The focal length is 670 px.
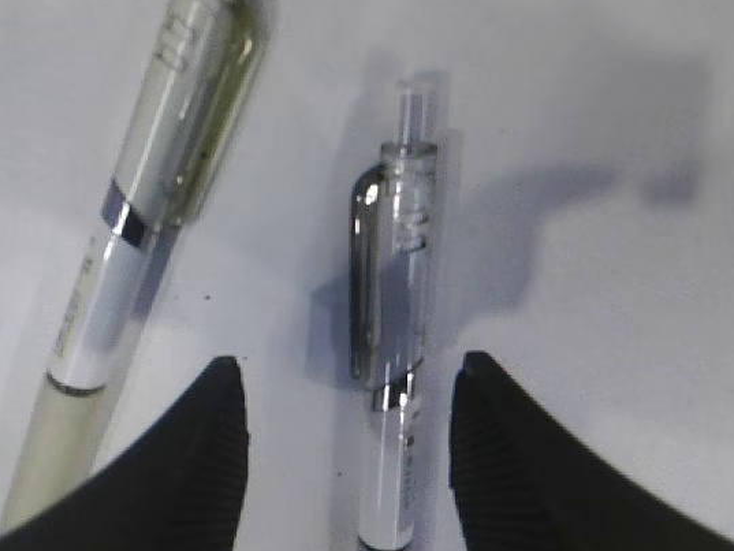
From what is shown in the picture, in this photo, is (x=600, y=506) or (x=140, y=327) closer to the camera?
(x=600, y=506)

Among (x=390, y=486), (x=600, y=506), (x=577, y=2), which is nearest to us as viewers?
(x=600, y=506)

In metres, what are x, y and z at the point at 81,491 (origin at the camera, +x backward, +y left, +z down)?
(-0.078, 0.032, 0.024)

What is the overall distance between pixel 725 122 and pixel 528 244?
1.67 inches

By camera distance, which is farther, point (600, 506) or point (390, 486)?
point (390, 486)

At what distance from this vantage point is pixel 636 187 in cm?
13.1

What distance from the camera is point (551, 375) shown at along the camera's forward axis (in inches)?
5.67

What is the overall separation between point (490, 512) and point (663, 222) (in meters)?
0.070

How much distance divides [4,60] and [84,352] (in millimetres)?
57

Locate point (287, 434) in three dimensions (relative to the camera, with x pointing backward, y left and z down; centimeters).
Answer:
(-14.7, 1.7, 3.4)

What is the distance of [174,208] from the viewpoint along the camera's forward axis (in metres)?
0.126

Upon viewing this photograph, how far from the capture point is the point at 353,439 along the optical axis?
5.79 inches

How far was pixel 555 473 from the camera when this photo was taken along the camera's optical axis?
3.22 inches

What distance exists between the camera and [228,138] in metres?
0.127

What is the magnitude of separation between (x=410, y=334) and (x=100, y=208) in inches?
2.58

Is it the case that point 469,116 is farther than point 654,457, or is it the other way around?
point 654,457

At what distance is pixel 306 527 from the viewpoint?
155 mm

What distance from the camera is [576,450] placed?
8.8 centimetres

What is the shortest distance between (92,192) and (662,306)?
11.6 cm

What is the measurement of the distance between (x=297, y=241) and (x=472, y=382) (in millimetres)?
47

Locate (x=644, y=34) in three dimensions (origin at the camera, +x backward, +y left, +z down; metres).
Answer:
(-0.122, -0.051, -0.044)

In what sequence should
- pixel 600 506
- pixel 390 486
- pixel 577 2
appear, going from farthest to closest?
pixel 390 486
pixel 577 2
pixel 600 506

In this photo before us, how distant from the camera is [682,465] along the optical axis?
151mm
